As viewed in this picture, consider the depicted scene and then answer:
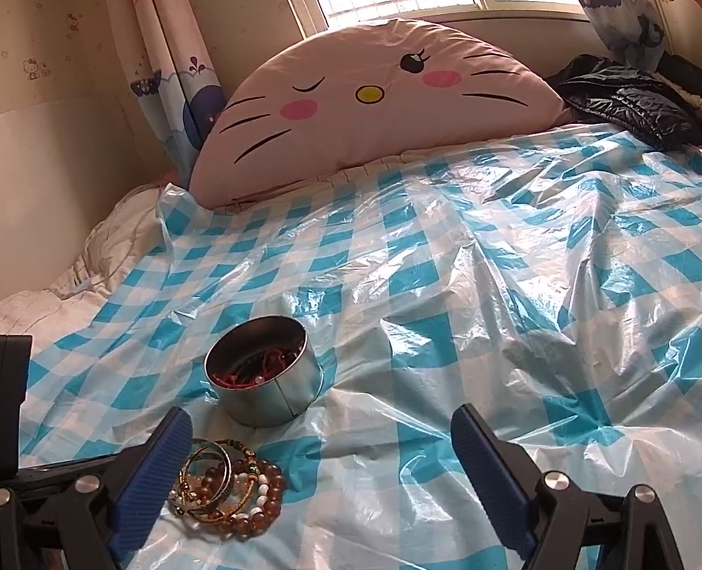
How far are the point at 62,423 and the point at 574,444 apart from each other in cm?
48.5

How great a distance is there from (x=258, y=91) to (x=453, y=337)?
902 millimetres

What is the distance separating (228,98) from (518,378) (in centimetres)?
118.2

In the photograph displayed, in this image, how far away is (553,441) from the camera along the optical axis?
0.583ft

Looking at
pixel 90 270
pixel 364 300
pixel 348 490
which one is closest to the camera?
pixel 348 490

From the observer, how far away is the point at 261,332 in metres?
0.334

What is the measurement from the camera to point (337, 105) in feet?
2.747

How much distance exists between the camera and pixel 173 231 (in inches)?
30.01

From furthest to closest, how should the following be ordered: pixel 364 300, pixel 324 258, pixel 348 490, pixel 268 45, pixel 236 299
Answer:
pixel 268 45 → pixel 324 258 → pixel 236 299 → pixel 364 300 → pixel 348 490

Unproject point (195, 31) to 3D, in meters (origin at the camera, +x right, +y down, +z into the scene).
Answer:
(-0.483, -0.861, 0.848)

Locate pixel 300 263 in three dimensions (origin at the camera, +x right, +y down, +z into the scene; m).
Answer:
(-0.075, -0.033, 0.525)

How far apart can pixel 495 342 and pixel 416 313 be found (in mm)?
85

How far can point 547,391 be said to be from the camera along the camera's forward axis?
21.1 cm

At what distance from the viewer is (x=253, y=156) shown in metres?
0.885

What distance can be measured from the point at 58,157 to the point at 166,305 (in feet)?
2.490

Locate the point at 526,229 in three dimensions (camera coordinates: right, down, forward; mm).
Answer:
(232, -77, 418)

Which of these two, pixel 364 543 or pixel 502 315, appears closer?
pixel 364 543

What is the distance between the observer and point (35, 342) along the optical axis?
0.364 metres

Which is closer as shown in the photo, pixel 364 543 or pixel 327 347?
pixel 364 543

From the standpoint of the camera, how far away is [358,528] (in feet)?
0.517

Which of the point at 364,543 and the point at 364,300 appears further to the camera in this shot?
the point at 364,300

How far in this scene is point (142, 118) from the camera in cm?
108.7

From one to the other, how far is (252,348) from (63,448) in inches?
9.68
